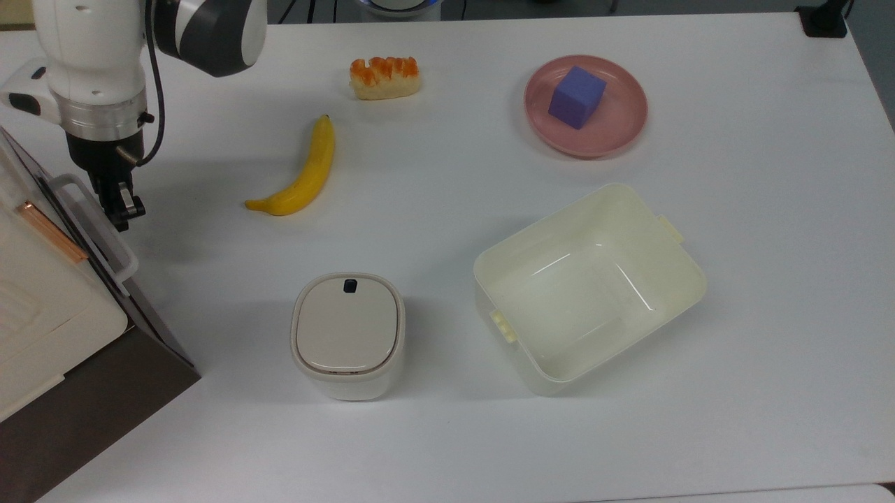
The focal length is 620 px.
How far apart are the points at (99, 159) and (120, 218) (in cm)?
7.9
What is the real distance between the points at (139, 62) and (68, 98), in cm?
7.2
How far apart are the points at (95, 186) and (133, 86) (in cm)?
17.9
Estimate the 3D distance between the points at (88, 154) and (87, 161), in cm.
1.3
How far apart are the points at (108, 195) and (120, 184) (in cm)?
5.1
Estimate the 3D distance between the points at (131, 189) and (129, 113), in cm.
10.8
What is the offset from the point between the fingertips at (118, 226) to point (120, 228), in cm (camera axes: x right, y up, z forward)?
1.0, -0.2, -1.3
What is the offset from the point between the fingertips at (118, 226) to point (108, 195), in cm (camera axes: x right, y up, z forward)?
1.9, 3.5, -5.9
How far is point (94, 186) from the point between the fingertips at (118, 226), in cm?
7.6
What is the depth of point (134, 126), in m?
0.64
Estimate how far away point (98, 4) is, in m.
0.53
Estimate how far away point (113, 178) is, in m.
0.68
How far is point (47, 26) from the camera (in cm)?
53.7
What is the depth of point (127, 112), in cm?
62.2
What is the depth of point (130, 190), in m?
0.70
